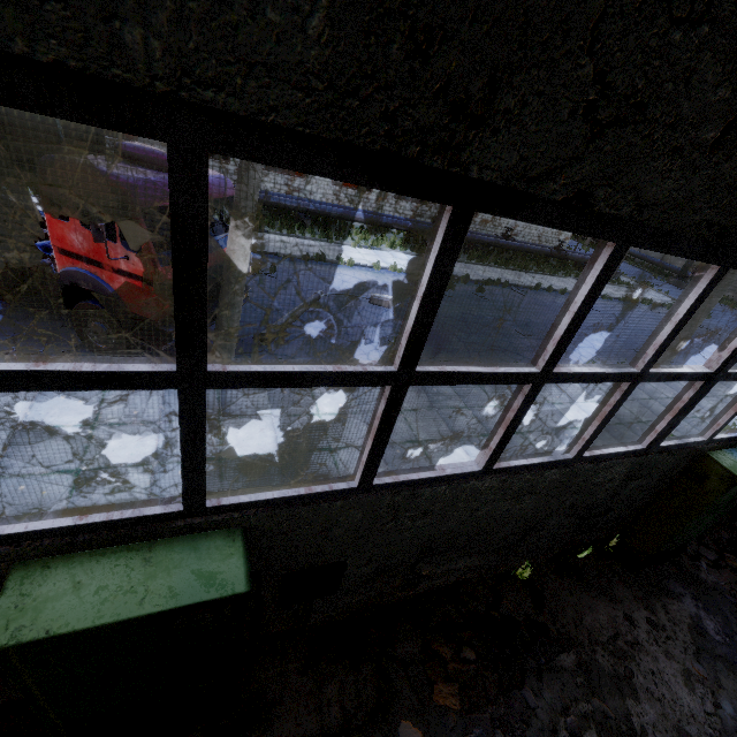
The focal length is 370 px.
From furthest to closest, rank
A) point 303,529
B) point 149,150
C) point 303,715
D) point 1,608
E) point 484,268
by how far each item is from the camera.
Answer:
point 484,268, point 149,150, point 303,715, point 303,529, point 1,608

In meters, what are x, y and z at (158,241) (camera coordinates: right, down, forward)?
(-4.54, -2.75, 7.96)

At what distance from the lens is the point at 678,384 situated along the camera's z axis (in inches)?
574

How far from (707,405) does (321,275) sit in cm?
1525

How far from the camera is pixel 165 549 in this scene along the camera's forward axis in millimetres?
2527

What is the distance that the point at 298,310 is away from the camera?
11180 millimetres

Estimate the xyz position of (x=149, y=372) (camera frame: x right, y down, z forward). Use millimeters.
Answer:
(-1124, 21, 1889)

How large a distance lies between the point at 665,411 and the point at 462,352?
7.78 meters

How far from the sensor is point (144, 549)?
250cm

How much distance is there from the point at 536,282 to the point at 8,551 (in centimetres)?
2509

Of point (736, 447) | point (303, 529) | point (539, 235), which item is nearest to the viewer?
point (303, 529)

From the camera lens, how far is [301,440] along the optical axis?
721 cm

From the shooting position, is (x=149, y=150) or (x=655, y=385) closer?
(x=149, y=150)

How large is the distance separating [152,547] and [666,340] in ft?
14.8

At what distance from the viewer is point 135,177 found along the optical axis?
233 inches

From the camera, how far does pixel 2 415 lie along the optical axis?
607cm

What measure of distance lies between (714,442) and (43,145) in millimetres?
13046

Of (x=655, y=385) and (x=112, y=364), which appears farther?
(x=655, y=385)

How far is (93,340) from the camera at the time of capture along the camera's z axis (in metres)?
7.55

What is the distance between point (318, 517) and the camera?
310 cm

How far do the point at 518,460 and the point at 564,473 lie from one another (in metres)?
0.80

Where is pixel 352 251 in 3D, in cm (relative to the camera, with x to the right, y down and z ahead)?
(-80, -598, 1886)

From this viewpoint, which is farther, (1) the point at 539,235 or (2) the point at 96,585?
(1) the point at 539,235
